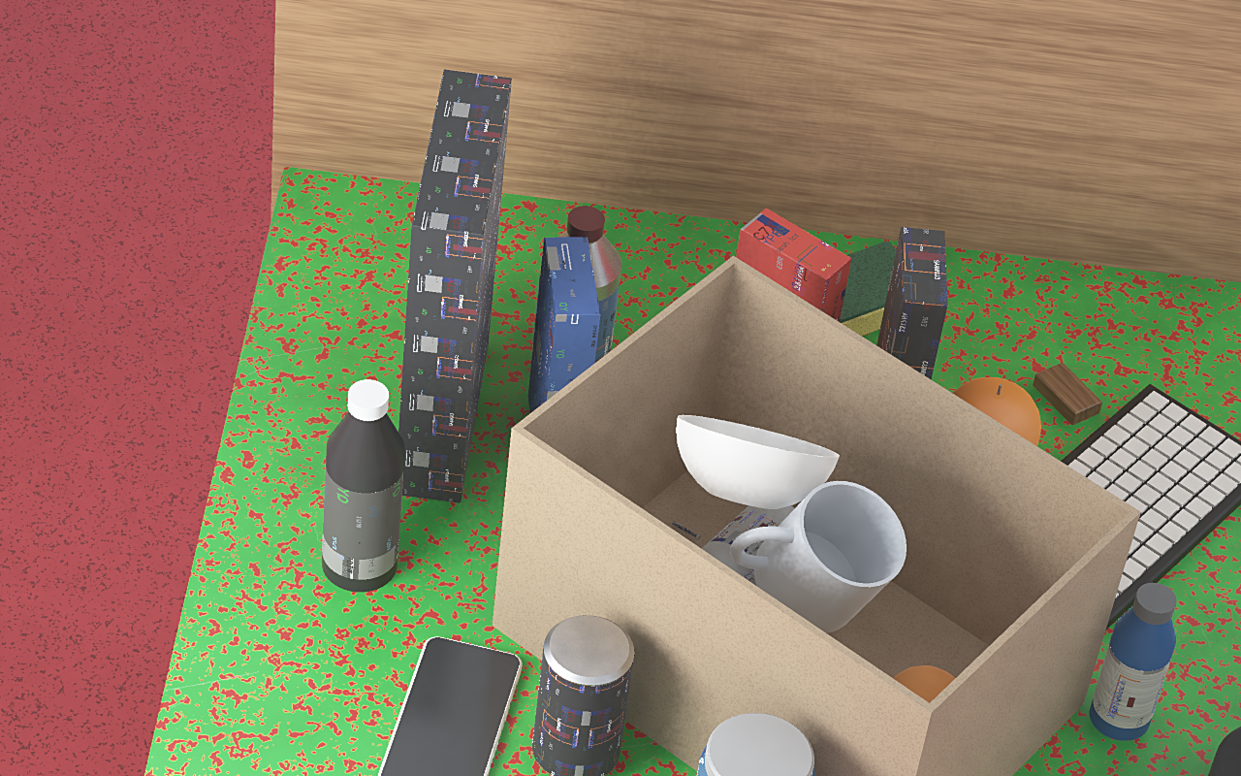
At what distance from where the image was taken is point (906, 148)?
285.8cm

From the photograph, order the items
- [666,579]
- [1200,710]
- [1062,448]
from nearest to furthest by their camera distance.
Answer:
[666,579] < [1200,710] < [1062,448]

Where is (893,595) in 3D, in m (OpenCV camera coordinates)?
(0.215, 0.163, 2.635)

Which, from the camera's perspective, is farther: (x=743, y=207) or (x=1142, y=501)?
(x=743, y=207)

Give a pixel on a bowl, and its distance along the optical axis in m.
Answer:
(751, 462), 2.403 m

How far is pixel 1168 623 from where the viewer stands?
8.144ft

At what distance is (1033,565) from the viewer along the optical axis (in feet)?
8.276

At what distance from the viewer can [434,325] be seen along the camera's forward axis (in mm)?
2529

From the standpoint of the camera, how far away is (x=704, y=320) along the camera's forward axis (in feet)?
8.467

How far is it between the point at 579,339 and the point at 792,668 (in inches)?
14.53

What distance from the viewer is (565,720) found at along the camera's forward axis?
242.6cm

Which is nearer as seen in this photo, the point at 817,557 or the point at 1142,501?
the point at 817,557

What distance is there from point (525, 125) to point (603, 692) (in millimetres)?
651

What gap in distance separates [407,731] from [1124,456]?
0.660m

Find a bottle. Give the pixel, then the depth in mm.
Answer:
[1135, 665], 2495 mm

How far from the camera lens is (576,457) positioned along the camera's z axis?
2525 millimetres

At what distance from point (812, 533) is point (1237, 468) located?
44.0 cm

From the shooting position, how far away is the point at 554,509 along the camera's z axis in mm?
2442

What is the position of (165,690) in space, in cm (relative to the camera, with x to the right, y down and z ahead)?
(-34.2, 22.7, 250.7)
